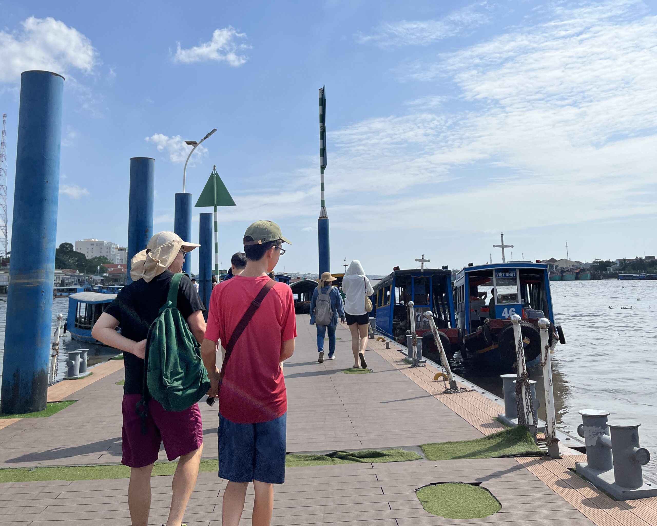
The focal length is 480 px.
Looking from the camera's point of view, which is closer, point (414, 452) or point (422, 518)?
point (422, 518)

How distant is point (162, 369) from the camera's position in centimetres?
255

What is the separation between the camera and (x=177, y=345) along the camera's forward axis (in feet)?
8.68

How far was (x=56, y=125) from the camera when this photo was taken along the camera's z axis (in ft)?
21.1

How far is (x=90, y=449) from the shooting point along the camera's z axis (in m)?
4.88

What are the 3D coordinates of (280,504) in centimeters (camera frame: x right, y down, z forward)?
(-34, 174, 346)

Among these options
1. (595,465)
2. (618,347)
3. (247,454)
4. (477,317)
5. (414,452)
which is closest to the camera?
(247,454)

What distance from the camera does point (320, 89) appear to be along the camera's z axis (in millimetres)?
18391

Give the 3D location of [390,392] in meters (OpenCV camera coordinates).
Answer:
(0.92, 1.92, 7.11)

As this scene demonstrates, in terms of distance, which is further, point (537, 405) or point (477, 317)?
point (477, 317)

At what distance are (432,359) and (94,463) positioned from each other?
13256mm

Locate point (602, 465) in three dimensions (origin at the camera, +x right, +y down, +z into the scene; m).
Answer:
(2.12, 1.57, 3.72)

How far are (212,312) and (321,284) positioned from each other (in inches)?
268

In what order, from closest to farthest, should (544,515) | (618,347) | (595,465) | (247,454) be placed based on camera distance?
(247,454), (544,515), (595,465), (618,347)

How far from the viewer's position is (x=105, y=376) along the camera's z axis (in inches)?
349

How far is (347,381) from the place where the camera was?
800cm

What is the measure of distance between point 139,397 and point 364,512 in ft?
5.65

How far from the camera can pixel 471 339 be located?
48.4 ft

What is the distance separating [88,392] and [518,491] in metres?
6.60

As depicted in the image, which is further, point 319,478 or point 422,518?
point 319,478

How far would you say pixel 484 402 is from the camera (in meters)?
6.38

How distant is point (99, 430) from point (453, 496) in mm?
4088

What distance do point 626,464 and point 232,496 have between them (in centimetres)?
281
